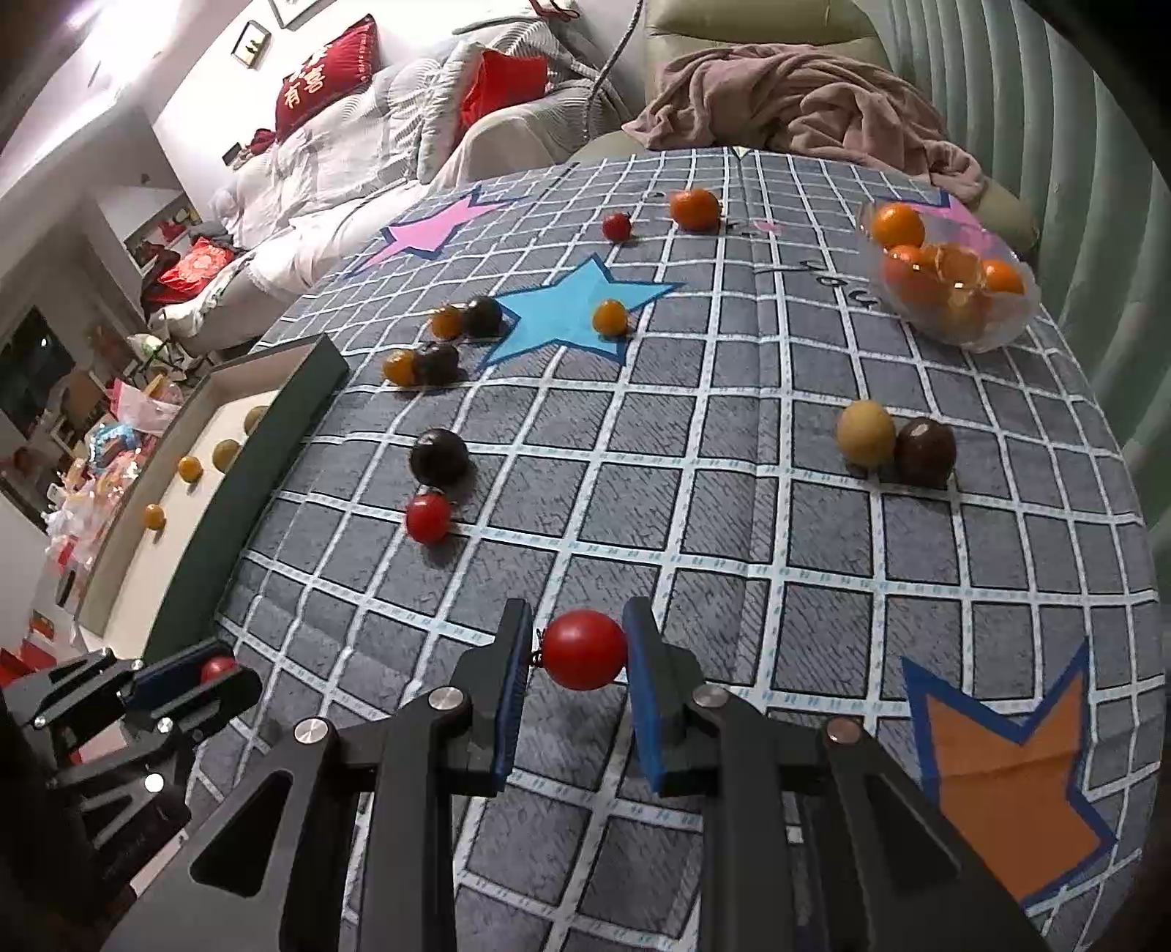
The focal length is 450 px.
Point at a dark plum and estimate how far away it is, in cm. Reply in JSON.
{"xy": [438, 457], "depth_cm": 18.8}
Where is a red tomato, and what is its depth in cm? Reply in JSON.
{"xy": [429, 517], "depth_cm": 17.4}
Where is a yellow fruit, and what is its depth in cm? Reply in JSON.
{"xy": [866, 433], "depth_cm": 14.2}
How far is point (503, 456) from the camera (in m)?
0.20
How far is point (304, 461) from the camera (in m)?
0.24
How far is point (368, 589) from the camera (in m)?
0.18
